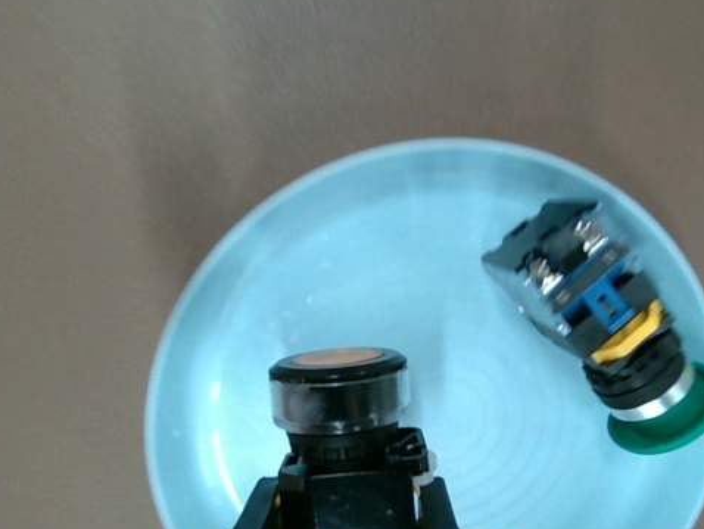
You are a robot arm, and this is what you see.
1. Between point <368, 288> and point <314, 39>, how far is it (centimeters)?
7.8 cm
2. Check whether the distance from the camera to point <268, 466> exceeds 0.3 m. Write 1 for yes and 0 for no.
0
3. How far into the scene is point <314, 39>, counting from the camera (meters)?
Depth: 0.175 m.
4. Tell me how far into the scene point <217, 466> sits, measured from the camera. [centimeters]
Close to 19.3 cm.
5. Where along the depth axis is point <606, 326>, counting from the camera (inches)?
Maybe 6.0 in.
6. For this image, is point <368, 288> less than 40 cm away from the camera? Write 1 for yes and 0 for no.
1
